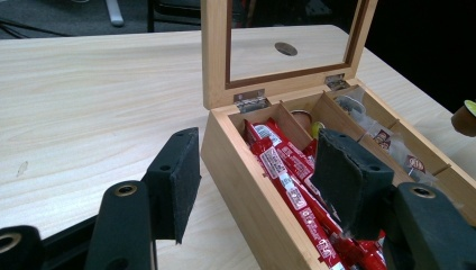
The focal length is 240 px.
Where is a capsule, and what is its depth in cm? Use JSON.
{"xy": [464, 117], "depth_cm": 32.7}
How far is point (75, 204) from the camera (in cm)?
21.6
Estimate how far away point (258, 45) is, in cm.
24.0
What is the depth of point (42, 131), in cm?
25.2
